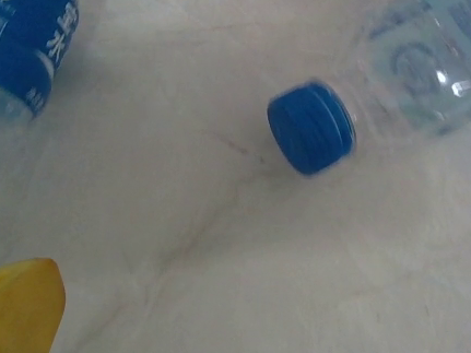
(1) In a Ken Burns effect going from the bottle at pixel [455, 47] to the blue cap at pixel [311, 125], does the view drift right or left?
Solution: left
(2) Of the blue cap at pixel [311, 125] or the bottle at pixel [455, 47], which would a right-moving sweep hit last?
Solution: the bottle
